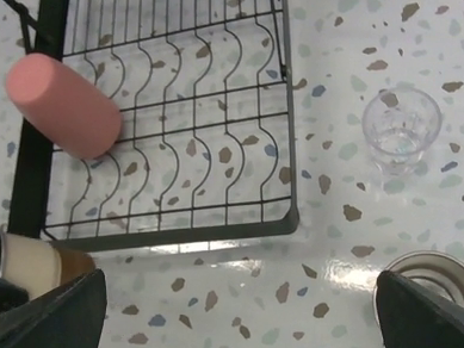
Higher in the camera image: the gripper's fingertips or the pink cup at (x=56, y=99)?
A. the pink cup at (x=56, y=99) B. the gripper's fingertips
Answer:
A
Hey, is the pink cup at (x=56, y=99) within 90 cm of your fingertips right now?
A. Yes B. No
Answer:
A
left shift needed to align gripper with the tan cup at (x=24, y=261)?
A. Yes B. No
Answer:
A
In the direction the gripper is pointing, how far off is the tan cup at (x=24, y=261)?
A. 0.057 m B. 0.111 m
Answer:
B
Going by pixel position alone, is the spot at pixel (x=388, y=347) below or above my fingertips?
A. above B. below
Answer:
B
